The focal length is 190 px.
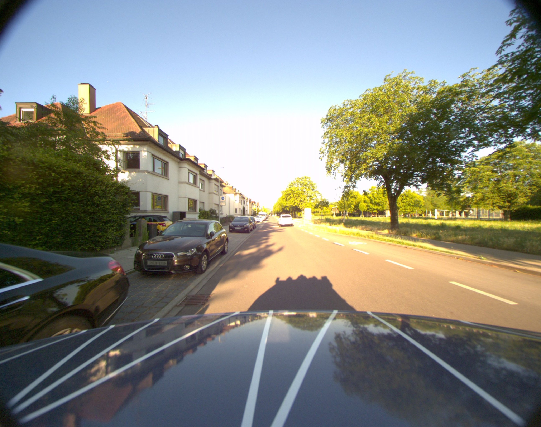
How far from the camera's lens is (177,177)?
1867 cm

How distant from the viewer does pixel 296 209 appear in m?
62.6

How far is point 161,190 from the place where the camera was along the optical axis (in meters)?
15.9

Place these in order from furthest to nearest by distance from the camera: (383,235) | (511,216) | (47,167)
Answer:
(511,216), (383,235), (47,167)

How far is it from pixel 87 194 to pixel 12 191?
1.77 m

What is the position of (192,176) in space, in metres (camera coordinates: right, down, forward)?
(-9.29, -4.52, 22.21)

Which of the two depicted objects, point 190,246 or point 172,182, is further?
point 172,182

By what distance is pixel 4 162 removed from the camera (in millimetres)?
4287

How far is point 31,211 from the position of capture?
4.67 meters

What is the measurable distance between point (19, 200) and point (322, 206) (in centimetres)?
3380

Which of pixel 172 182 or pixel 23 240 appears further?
pixel 172 182

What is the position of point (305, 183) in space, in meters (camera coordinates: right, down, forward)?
(9.04, -8.57, 50.68)

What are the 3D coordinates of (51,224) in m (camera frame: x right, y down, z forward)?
(-5.95, 0.24, 5.14)

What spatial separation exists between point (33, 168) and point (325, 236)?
13.9 m

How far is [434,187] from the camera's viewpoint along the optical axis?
40.5 ft

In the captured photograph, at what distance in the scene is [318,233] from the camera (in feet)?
52.9

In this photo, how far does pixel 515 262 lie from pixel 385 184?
9.09 metres

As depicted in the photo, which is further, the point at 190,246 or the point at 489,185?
the point at 489,185

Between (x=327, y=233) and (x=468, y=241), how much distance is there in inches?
314

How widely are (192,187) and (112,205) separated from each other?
1399 cm

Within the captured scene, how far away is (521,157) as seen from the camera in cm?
2445

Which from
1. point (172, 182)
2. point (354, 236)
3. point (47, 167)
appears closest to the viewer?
point (47, 167)

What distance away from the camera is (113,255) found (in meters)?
7.40
